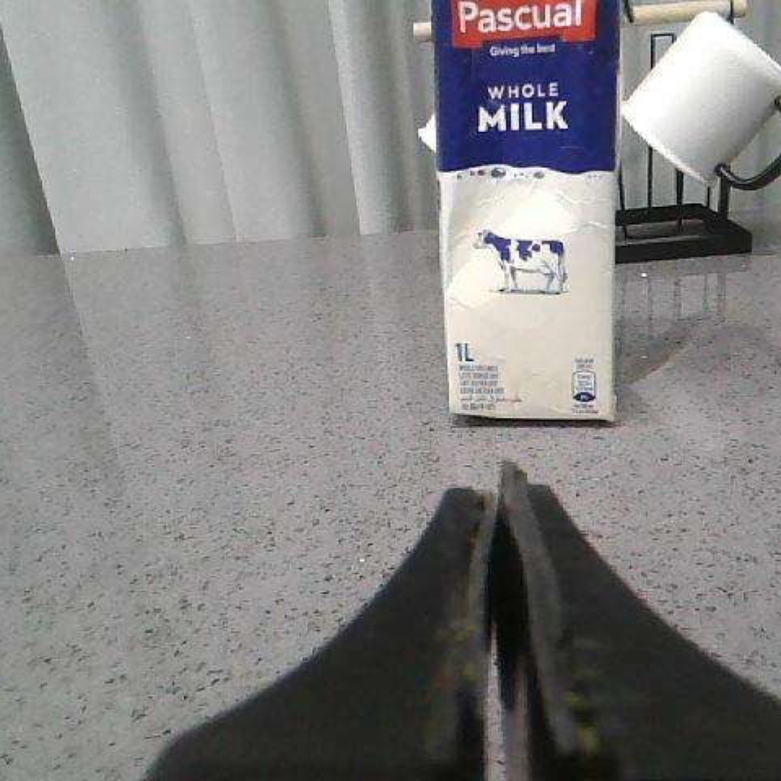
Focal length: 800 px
[request] Side offset from my fingertips to the milk carton at (527, 69) (centimetres)? Reply in plain English.
[reply] 1.7 cm right, more or less.
[request] What is the remaining forward travel for the fingers to reach the milk carton at (527, 69) (centimetres)? Reply in plain English.
[reply] 22.9 cm forward.
[request] Estimate the vertical offset, in the gripper frame, from the end-effector axis to the milk carton at (527, 69). Use centimetres. Reply in plain English.
[reply] Around 6.7 cm up, I think.
